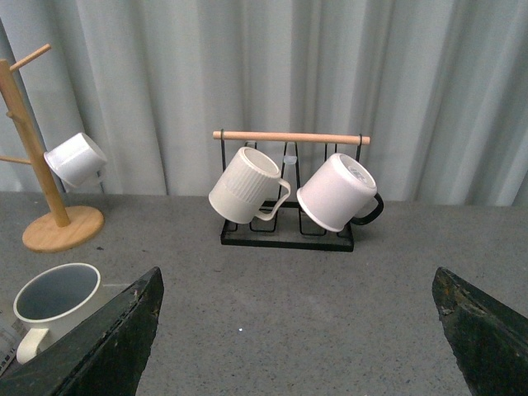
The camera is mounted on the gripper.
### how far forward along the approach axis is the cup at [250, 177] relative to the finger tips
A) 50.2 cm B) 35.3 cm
B

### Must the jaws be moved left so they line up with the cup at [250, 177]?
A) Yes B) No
A

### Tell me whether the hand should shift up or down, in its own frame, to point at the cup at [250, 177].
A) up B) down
B

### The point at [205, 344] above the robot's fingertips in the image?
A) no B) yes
A

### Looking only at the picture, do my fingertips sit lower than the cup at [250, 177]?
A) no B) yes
B

